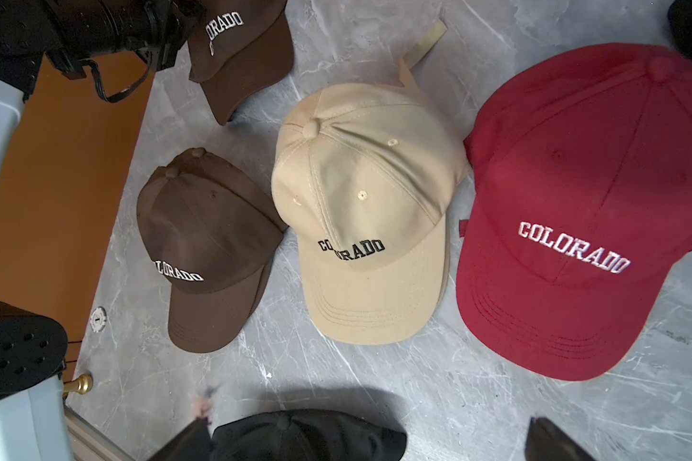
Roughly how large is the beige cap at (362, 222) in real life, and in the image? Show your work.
Real span ≈ 24.5 cm
Endpoints: (345, 341), (383, 86)
Apparent span = √((383 - 345)² + (341 - 86)²) = 258 px
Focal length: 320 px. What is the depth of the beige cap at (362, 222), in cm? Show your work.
Distance from the camera = focal length × real span / apparent span = 320 × 24.5 / 258 = 30.4 cm
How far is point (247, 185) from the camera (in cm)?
38.1
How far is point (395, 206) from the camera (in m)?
0.298
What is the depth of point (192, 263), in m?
0.371
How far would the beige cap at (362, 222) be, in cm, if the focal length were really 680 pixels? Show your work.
Distance from the camera = focal length × real span / apparent span = 680 × 24.5 / 258 = 64.6 cm
